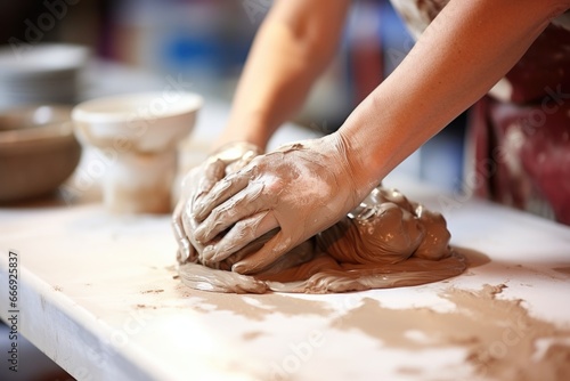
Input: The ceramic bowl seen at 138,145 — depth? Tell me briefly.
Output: 1.39 meters, roughly.
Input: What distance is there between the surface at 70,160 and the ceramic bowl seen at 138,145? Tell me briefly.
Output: approx 0.14 meters
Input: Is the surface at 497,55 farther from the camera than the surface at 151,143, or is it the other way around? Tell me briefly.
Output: The surface at 151,143, by depth.
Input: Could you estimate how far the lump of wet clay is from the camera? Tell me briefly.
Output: It's roughly 1.18 meters from the lens.
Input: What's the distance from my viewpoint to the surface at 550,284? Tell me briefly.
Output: Its depth is about 1.14 meters.
